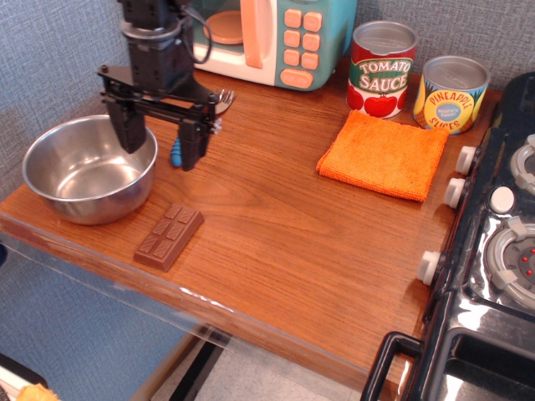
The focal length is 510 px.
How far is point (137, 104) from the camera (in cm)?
39.3
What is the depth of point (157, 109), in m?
0.388
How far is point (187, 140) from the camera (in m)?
0.382
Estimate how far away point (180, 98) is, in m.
0.367
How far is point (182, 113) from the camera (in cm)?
38.3
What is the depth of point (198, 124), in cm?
37.4
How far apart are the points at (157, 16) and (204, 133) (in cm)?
9.2
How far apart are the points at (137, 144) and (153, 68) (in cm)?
8.9
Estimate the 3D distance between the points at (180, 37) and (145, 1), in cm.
4.2
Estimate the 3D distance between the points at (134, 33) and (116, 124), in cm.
8.9
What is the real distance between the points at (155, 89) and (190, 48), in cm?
4.4
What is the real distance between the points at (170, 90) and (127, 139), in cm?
6.6
